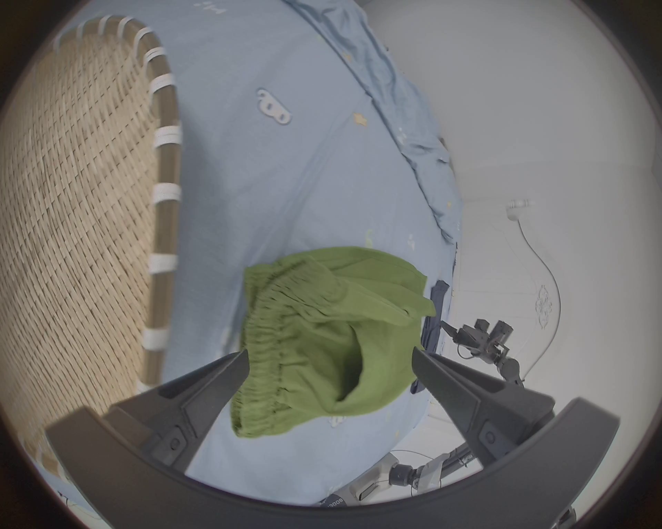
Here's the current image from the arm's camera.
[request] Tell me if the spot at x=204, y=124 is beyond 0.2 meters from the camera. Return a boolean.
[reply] False
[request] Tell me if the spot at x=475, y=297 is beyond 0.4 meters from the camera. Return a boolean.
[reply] True
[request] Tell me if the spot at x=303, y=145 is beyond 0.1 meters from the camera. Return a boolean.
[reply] True
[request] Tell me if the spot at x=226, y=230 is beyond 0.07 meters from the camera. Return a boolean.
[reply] True
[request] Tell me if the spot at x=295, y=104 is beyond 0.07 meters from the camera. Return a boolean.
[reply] True
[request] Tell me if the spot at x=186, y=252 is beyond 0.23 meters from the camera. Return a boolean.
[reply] False
